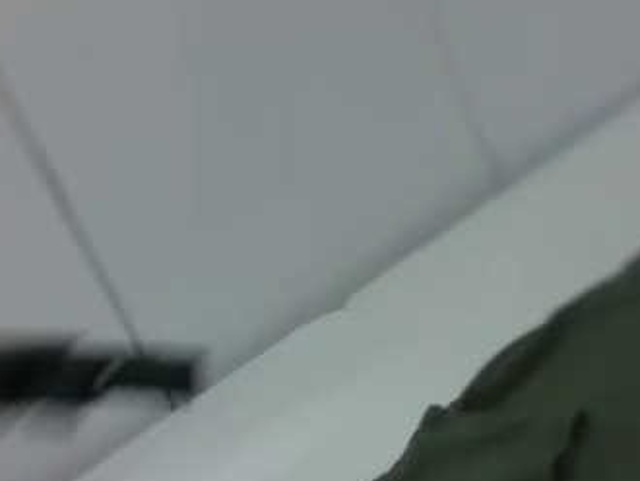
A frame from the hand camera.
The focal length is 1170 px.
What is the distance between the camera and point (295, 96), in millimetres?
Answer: 1016 millimetres.
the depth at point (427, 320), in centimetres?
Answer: 84.0 centimetres.
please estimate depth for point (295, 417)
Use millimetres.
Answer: 784 millimetres.
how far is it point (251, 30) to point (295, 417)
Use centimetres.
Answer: 36.7 centimetres.
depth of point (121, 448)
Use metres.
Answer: 0.914 metres.
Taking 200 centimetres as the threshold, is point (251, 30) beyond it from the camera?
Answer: No.
